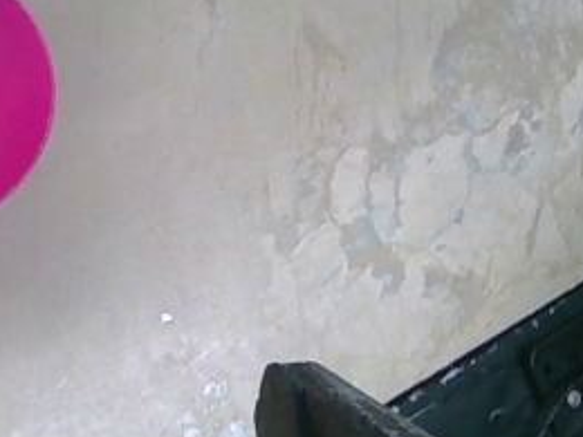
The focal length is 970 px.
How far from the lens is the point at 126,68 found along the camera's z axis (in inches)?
18.57

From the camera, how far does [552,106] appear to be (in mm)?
625

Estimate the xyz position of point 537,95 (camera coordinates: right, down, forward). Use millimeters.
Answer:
(140, -73, 620)

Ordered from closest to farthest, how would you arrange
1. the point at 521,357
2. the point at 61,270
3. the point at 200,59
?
1. the point at 61,270
2. the point at 200,59
3. the point at 521,357

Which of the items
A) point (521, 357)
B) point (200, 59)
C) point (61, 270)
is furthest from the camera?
point (521, 357)

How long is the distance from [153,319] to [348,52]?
0.186m

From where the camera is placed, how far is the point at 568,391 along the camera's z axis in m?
0.598

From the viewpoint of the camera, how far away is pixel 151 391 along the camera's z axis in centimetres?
46.8

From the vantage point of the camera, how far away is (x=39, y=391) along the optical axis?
17.17 inches

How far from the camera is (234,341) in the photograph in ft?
1.624

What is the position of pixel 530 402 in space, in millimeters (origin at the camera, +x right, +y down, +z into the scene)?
(130, 105, 592)

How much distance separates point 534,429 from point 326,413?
0.482 meters

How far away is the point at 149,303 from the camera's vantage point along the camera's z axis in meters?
0.470

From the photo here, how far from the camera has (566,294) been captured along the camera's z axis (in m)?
0.620

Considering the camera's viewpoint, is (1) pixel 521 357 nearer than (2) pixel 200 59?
No

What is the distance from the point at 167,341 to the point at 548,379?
236mm

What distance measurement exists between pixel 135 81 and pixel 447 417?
0.253 m

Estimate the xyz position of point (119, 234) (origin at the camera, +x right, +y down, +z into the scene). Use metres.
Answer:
(-0.084, 0.008, 0.464)

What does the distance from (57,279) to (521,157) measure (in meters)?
0.297

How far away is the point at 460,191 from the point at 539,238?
0.063m

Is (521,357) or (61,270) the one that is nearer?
(61,270)

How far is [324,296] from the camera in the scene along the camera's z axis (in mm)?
527
